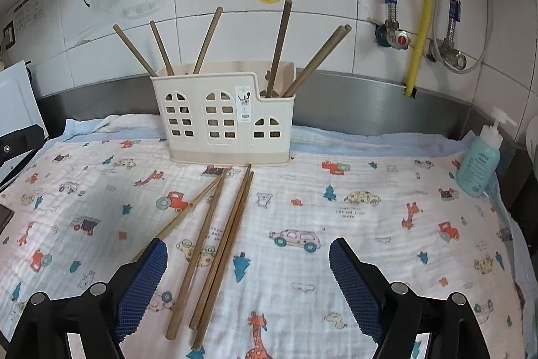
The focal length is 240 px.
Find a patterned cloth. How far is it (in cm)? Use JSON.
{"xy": [286, 347], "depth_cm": 15.8}
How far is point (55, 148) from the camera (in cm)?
44.1
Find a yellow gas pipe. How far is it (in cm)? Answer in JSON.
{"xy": [423, 35], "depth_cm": 27.6}
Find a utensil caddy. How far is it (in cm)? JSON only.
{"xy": [218, 117], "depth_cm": 30.5}
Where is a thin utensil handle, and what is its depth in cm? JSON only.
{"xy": [220, 9], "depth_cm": 20.8}
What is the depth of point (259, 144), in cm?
33.0
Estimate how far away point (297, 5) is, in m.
0.319
